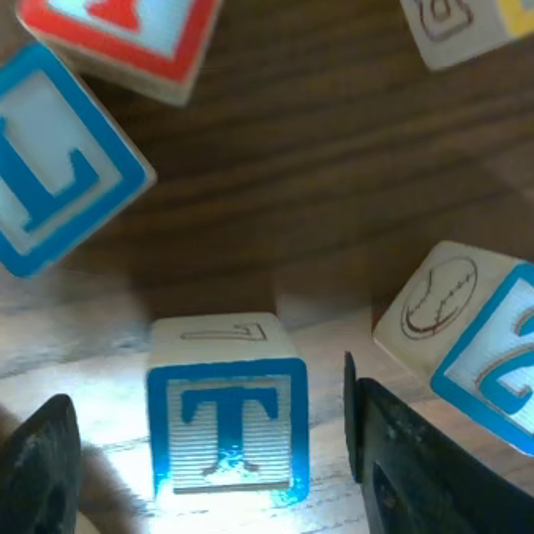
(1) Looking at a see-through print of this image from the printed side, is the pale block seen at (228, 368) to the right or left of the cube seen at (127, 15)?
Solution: Right
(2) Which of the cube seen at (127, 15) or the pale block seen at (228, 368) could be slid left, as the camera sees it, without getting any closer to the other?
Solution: The cube
